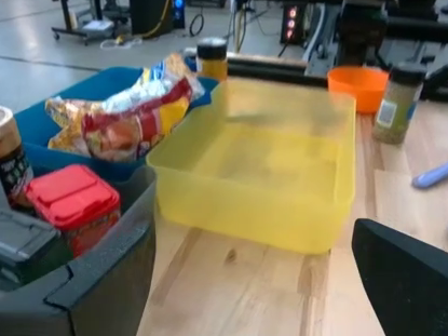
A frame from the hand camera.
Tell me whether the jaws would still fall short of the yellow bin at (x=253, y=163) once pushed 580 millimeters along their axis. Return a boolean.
false
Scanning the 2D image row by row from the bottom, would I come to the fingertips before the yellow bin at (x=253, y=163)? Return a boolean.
true
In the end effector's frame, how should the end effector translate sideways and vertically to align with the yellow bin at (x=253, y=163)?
right: 26 millimeters, down: 84 millimeters
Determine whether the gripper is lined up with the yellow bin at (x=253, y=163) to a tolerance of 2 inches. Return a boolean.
false
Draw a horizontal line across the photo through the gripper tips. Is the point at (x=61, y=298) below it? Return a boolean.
true
